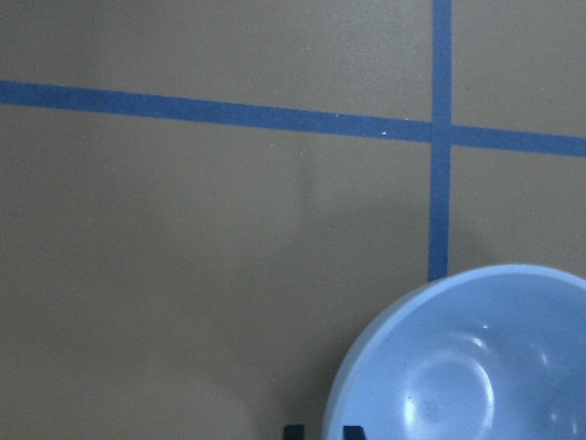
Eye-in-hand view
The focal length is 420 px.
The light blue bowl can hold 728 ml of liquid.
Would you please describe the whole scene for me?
A light blue, round bowl sits at the lower right, partly cut off by the edge of the photo. It rests on a grey-brown surface with dark blue lines crossing near the upper right. Small dark tips are just visible at the bottom edge.

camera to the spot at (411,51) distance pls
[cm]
20.5cm.

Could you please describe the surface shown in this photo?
It is a plain grey-brown surface marked with blue lines that cross each other.

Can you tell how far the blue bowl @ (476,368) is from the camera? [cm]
19.1cm.

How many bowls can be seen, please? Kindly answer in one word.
One

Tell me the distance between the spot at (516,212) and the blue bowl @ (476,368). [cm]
7.8cm.

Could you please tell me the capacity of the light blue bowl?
728 ml

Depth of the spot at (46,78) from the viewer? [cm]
17.9cm.

